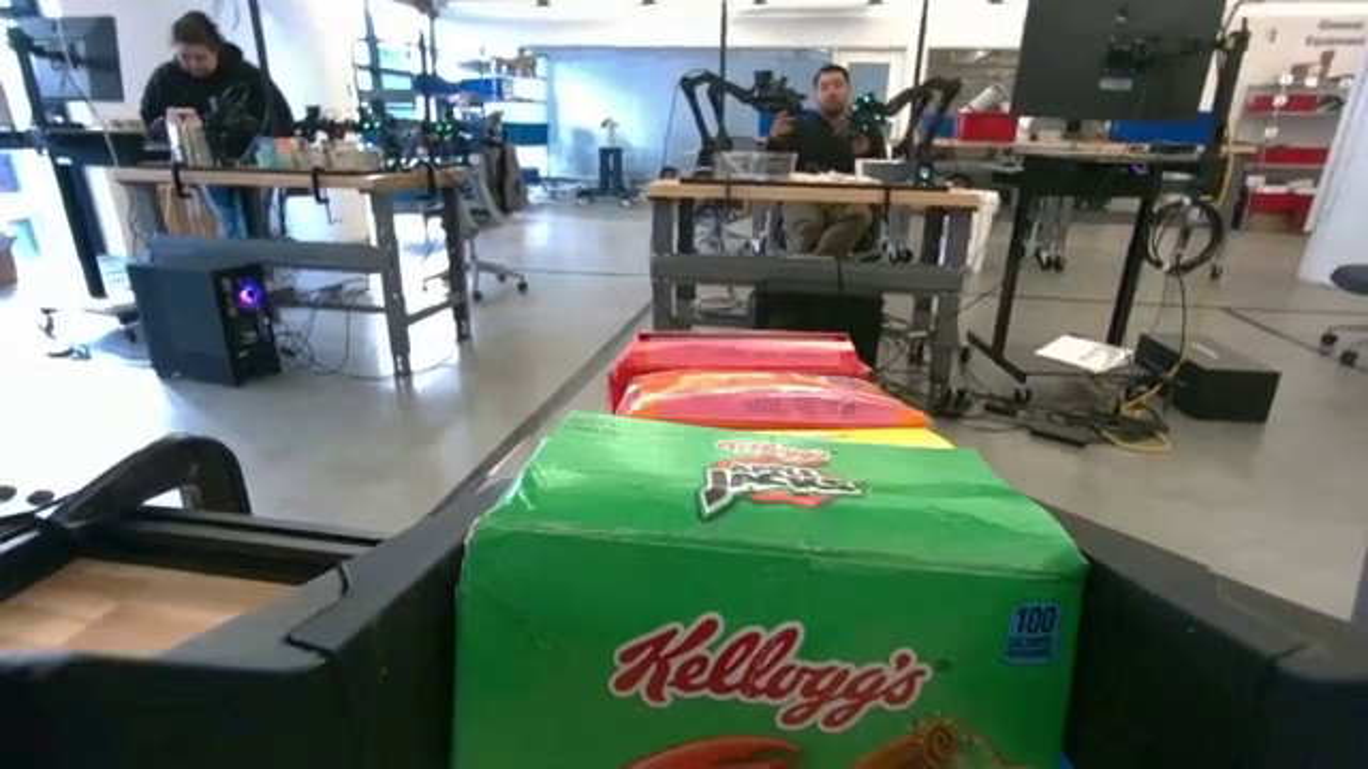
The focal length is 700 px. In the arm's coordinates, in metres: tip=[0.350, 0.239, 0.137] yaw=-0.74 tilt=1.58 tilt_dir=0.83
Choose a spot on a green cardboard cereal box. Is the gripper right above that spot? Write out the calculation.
Green cardboard cereal box: pixel (776, 601)
Where the gripper would land: (754, 511)
Offset right in the image ≈ -0.002 m
Offset up in the image ≈ -0.033 m
Image right, in the arm's axes = (cos(yaw), sin(yaw)) = (cos(-0.74), sin(-0.74)) = (0.738, -0.674)
Image up, in the arm's axes = (-sin(yaw), cos(yaw)) = (0.674, 0.738)
Move = offset right · image right + offset up · image up = -0.002 · (0.738, -0.674) + (-0.033) · (0.674, 0.738) = (-0.024, -0.023) m
New position = tip + move = (0.350, 0.239) + (-0.024, -0.023) = (0.326, 0.216) m
Distance to move = √((-0.024)² + (-0.023)²) = 0.033 m
Lined up (within 0.02 m)? 0.033 ≥ 0.02, so no
